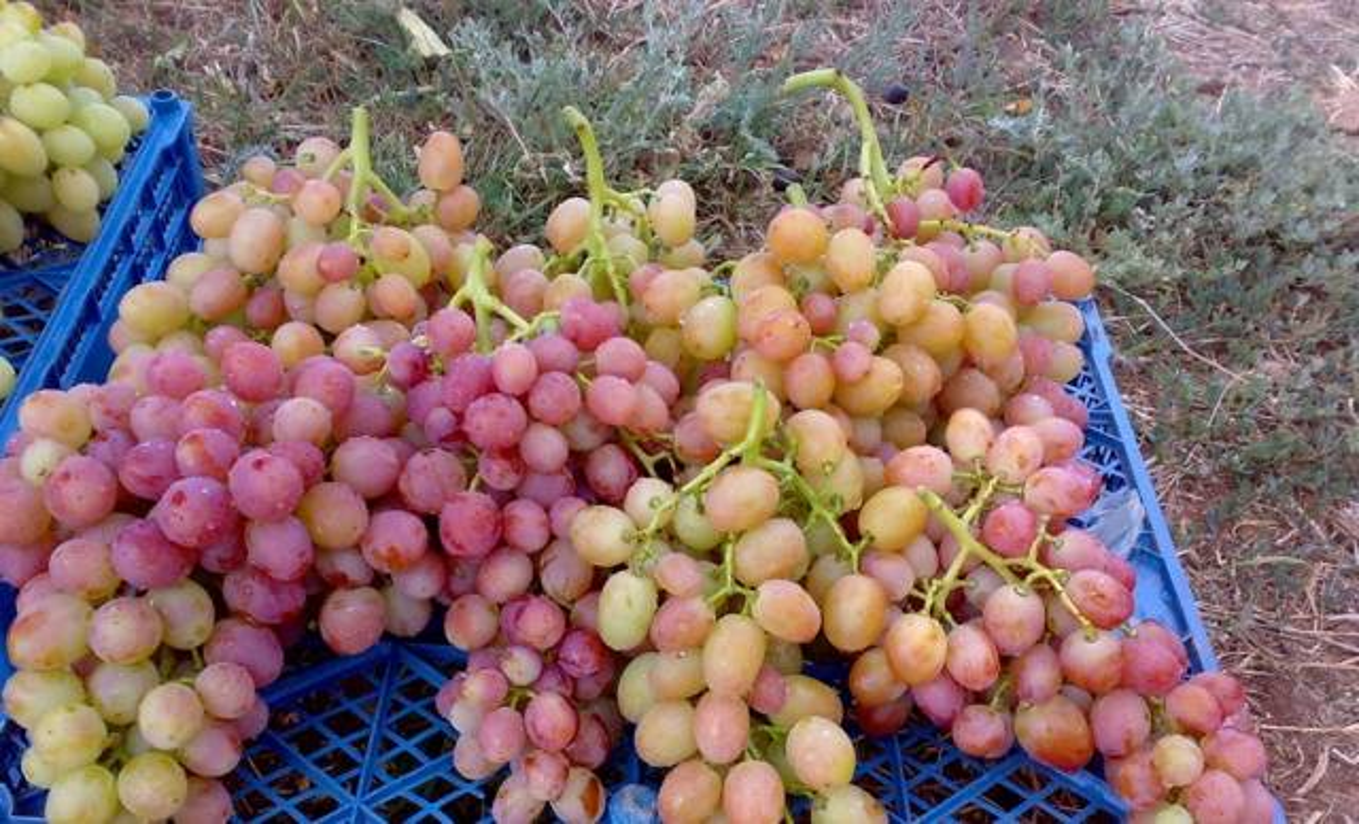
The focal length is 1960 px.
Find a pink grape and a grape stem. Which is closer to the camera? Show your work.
Pink grape: pixel (149, 557), depth ≈ 67.7 cm
Grape stem: pixel (595, 204), depth ≈ 80.1 cm
Depths: 67.7 < 80.1
Closer to the camera: pink grape
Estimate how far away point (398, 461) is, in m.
0.720
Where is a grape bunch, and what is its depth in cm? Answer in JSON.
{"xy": [315, 255], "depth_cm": 77.7}
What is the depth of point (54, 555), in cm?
68.5
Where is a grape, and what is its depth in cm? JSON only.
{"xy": [625, 610], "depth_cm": 70.0}
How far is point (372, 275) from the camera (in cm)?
79.4
